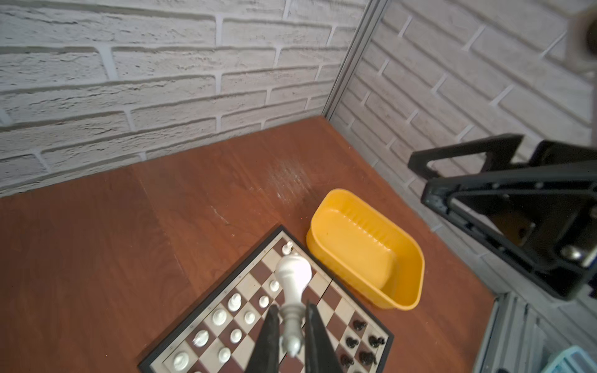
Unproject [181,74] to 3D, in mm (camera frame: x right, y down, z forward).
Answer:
(-210, -211, 392)

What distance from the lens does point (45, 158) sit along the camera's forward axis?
1.148ft

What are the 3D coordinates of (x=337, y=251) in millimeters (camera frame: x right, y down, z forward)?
(99, 119, 469)

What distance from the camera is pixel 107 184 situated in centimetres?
39.4

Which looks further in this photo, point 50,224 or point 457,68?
point 457,68

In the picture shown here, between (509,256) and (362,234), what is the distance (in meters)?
0.408

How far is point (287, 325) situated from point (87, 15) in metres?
0.419

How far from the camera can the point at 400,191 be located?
0.692m

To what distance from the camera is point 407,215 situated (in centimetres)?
61.6

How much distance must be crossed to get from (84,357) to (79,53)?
38.2cm

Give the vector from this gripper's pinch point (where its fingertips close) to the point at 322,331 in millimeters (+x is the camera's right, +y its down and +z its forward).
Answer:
(11, -5, -20)

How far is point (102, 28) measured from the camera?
0.287 meters

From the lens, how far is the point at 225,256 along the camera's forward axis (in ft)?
1.285

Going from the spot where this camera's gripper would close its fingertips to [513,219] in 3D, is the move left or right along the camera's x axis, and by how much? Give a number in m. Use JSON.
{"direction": "right", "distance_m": 0.161}

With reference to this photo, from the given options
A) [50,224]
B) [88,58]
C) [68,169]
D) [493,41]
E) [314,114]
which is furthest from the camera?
[314,114]

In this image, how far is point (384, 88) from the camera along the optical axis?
62.2 centimetres

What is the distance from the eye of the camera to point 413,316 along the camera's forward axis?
452mm

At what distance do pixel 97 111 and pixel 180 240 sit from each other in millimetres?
245

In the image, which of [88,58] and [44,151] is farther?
[44,151]

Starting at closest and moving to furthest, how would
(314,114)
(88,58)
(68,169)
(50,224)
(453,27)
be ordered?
(88,58)
(50,224)
(68,169)
(453,27)
(314,114)

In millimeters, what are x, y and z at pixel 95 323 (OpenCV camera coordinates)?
(-275, 167, 289)

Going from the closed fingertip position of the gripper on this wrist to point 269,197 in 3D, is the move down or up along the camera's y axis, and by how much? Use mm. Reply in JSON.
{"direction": "up", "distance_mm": 43}

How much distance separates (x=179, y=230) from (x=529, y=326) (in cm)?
86.8

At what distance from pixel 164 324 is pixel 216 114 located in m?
0.410

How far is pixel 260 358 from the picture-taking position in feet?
0.211

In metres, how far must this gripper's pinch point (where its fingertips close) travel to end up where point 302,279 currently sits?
0.016
